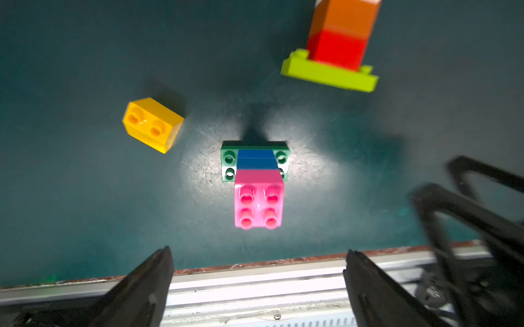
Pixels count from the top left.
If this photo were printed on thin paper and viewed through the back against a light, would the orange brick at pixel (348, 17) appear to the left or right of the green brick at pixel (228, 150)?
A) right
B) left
B)
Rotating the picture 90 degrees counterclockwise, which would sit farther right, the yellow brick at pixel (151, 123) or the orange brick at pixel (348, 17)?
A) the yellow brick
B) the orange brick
A)
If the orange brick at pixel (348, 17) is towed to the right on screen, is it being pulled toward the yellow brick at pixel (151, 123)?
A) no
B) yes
A)
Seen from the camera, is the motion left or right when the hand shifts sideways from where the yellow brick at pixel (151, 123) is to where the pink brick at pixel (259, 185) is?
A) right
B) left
A)
